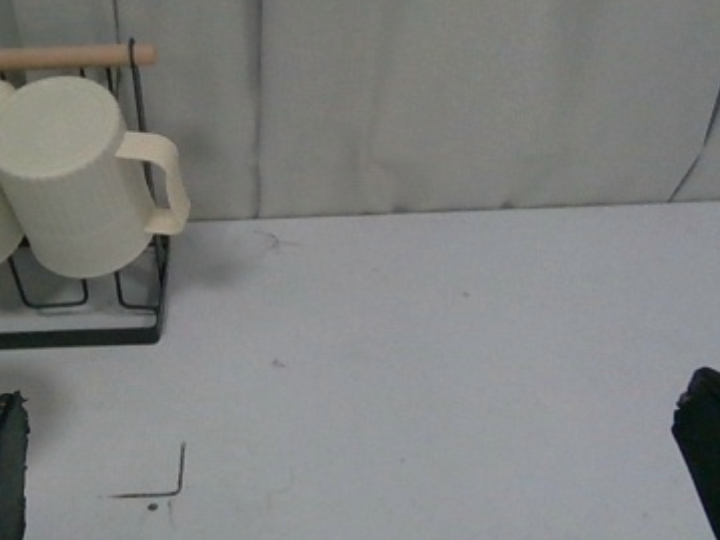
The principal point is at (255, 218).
Hey, could you tell me where the small white mug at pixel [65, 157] sits relative to the gripper camera? Give me x, y, z in mm, with the axes defined as x forward, y left, z up. -> (420, 100, 32)
